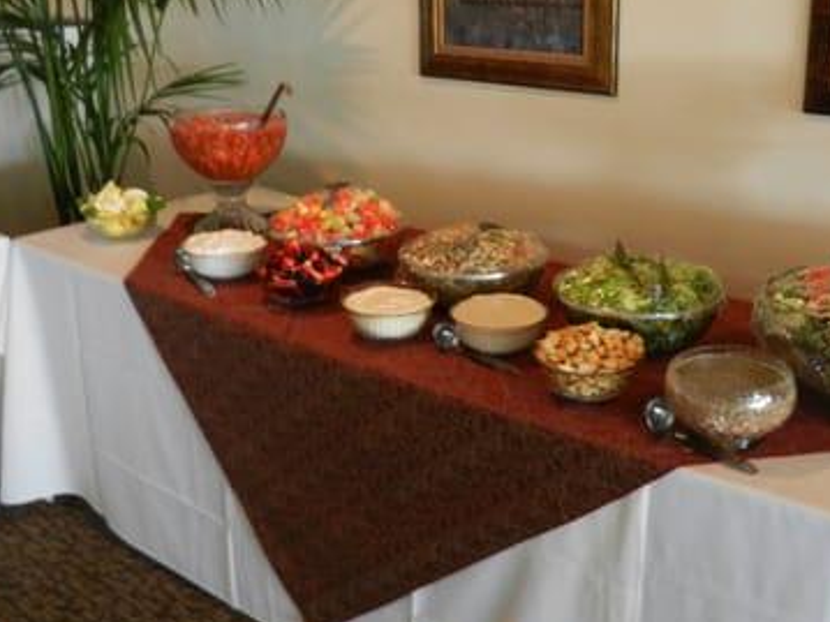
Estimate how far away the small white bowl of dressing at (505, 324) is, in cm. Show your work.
Opposite edges: (449, 315), (548, 315)
True span ≈ 15.3 cm
Apparent span = 548 - 449 = 99 px
Focal length ≈ 910 px
Depth = focal length * true span / apparent span = 910 * 15.3 / 99 = 140.6 cm
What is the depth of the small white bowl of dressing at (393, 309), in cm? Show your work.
Opposite edges: (342, 301), (433, 308)
True span ≈ 14.6 cm
Apparent span = sqrt((433 - 342)^2 + (308 - 301)^2) = 91 px
Depth = focal length * true span / apparent span = 910 * 14.6 / 91 = 146.0 cm
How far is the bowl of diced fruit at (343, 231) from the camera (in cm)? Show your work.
Opposite edges: (273, 212), (390, 255)
True span ≈ 23.5 cm
Apparent span = sqrt((390 - 273)^2 + (255 - 212)^2) = 125 px
Depth = focal length * true span / apparent span = 910 * 23.5 / 125 = 171.1 cm
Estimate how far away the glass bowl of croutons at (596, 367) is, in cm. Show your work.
Opposite edges: (533, 356), (645, 356)
True span ≈ 15.2 cm
Apparent span = 645 - 533 = 112 px
Depth = focal length * true span / apparent span = 910 * 15.2 / 112 = 123.5 cm
